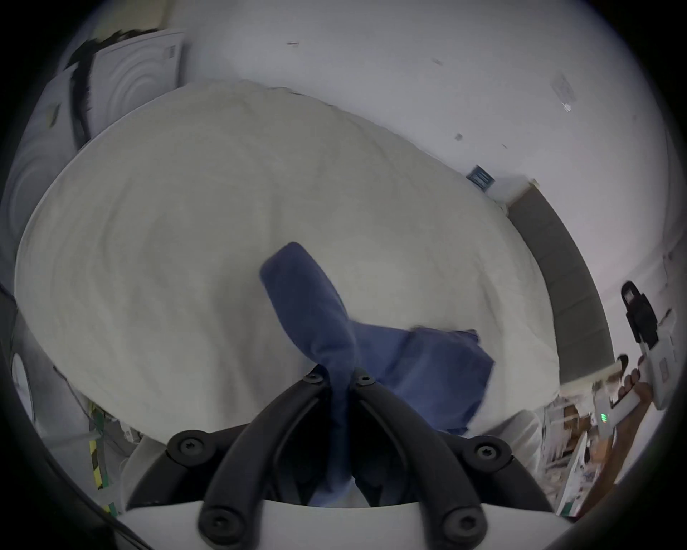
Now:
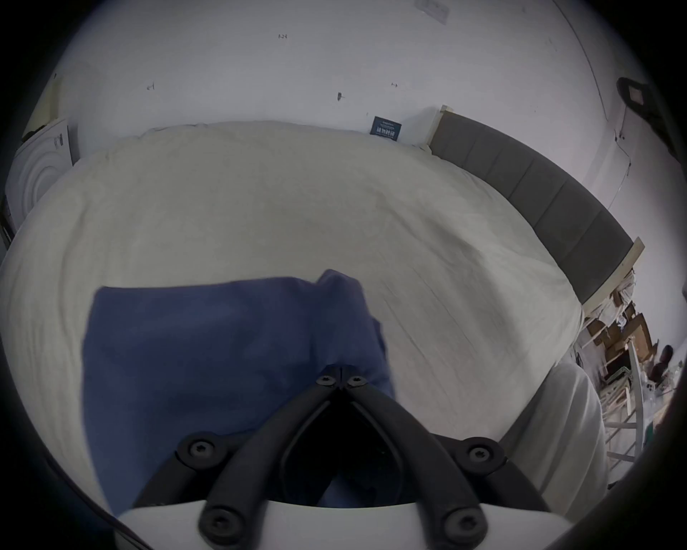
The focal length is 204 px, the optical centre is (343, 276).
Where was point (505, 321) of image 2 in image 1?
[510, 372]
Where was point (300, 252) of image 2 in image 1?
[449, 307]
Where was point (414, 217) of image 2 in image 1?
[491, 294]
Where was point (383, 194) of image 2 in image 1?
[480, 271]
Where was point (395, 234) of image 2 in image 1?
[482, 306]
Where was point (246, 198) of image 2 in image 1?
[421, 253]
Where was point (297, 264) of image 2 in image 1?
[448, 315]
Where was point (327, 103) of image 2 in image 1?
[445, 137]
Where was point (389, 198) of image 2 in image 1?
[482, 275]
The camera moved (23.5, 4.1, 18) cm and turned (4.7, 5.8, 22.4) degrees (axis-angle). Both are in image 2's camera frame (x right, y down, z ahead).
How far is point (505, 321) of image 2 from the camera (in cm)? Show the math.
Same point in image 1: (510, 372)
Lens distortion: too large to triangulate
Depth by eye ≈ 22.8 cm
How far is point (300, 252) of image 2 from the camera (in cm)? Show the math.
Same point in image 1: (449, 307)
Lens distortion: too large to triangulate
Depth by eye ≈ 21.2 cm
